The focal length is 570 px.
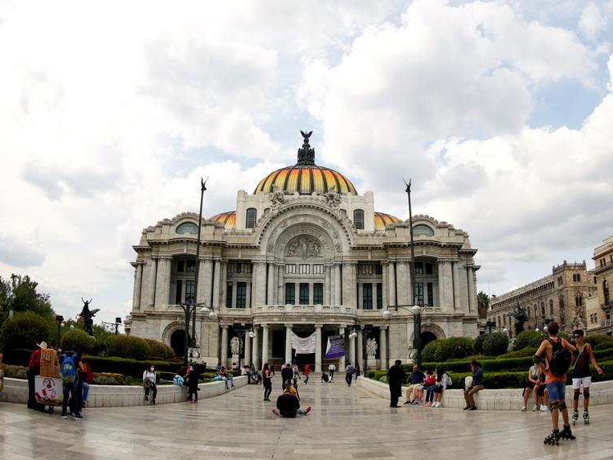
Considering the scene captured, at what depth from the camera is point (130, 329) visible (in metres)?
70.8

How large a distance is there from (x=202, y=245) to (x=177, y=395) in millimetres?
43738

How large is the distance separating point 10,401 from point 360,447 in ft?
38.0

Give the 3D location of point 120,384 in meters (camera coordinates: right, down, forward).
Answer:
(-8.24, 6.84, 25.29)

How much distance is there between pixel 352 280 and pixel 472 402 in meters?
50.0

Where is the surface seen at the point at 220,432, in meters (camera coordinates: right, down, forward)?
(-2.15, 5.06, 14.22)

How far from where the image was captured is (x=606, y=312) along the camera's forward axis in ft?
259

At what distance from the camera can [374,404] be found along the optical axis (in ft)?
80.6

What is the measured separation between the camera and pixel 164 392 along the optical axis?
24667 mm

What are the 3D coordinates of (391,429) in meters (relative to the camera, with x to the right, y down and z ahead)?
(2.23, 5.22, 14.84)

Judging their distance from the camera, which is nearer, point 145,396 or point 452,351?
point 145,396

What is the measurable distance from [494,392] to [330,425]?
632 centimetres

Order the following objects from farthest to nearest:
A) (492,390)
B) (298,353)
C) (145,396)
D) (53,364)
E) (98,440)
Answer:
(298,353)
(145,396)
(492,390)
(53,364)
(98,440)

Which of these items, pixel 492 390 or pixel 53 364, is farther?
pixel 492 390

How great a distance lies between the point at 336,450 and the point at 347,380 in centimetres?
3303

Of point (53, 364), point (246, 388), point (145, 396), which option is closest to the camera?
point (53, 364)

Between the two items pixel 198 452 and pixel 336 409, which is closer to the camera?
pixel 198 452

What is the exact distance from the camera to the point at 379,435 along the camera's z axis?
13623mm

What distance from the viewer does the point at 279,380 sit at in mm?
49258

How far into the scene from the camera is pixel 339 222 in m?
69.4

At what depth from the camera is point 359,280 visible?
71.1m

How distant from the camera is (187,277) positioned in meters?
70.5

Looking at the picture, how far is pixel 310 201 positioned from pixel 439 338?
73.7 ft
